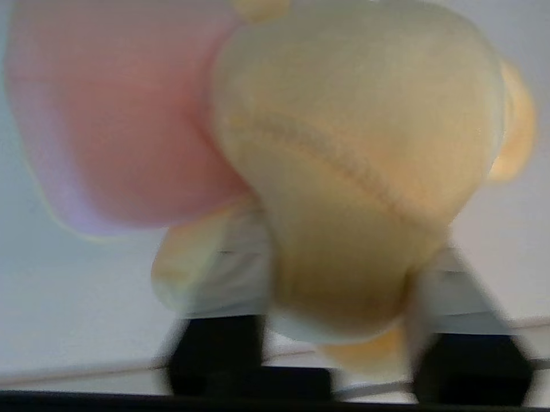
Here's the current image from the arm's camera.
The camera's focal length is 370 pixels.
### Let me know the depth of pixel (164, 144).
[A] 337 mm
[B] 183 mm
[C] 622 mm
B

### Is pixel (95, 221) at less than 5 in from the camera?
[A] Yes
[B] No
B

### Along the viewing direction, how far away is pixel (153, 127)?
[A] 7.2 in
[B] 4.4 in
A

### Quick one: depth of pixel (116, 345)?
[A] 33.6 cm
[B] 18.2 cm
B

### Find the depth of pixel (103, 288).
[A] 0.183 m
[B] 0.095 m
A

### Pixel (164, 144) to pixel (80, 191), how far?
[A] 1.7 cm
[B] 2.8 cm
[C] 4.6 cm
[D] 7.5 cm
C

